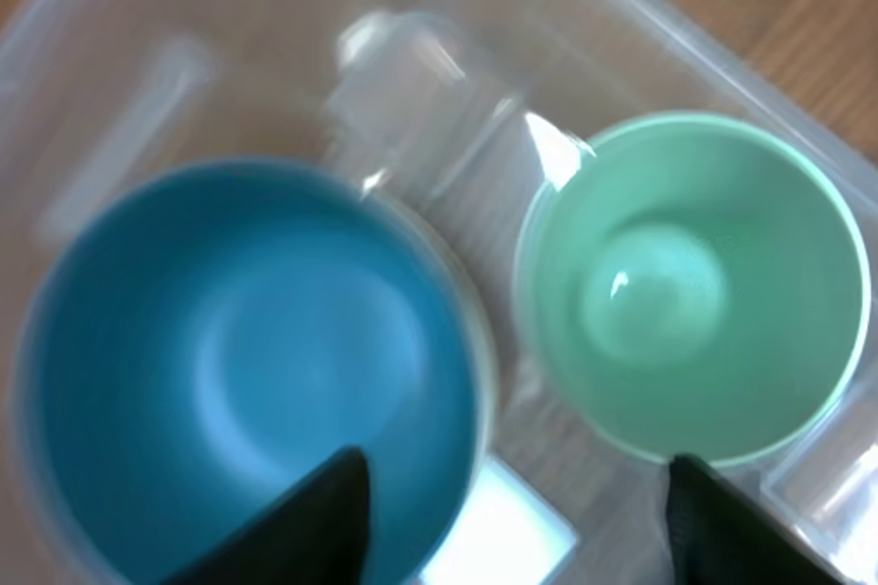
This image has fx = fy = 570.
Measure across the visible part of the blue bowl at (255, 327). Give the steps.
Real size ≈ 17.0 cm
Edges: (21, 371), (486, 371)
Apparent size = 486 - 21 = 465 px
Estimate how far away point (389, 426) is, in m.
0.254
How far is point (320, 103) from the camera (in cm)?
29.3
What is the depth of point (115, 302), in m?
0.220
